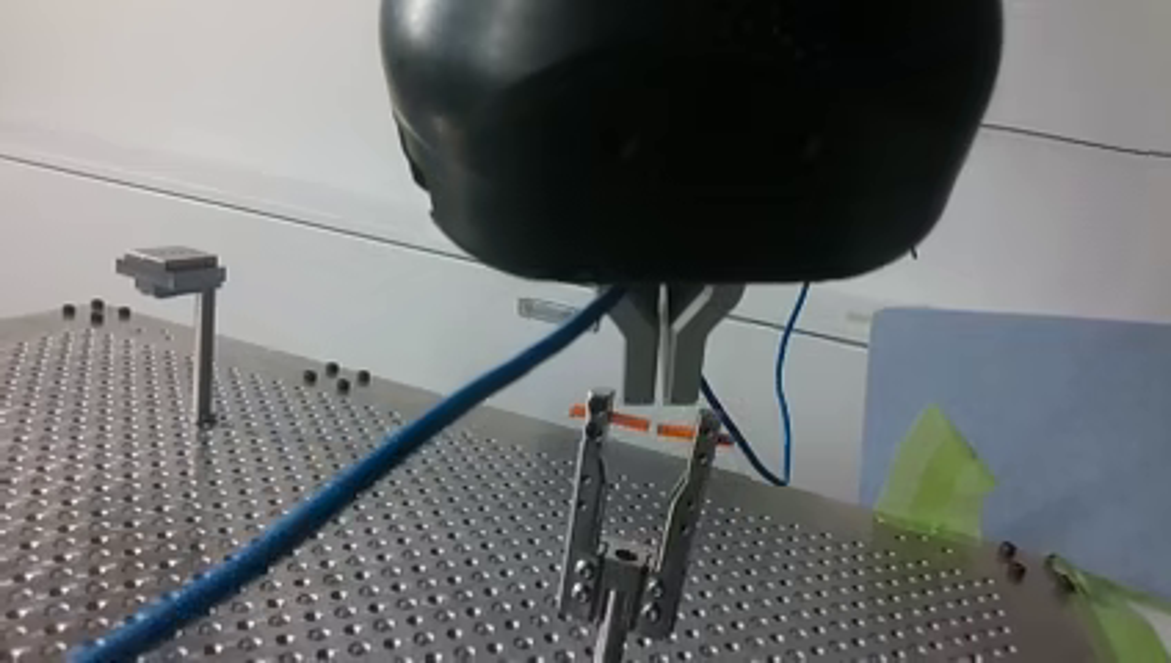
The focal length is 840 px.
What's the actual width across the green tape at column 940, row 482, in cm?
6.9 centimetres
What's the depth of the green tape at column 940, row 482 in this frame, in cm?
61.1 centimetres
